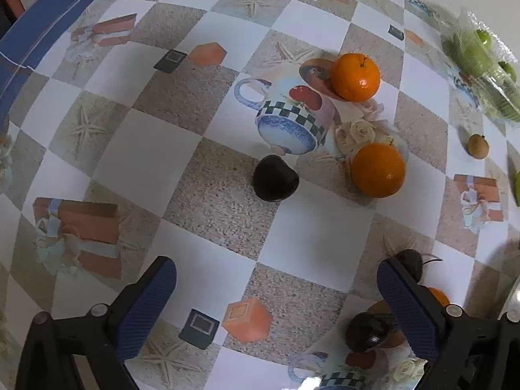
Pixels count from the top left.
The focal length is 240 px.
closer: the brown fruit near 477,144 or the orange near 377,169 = orange
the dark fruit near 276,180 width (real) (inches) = 1
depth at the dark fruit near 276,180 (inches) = 6
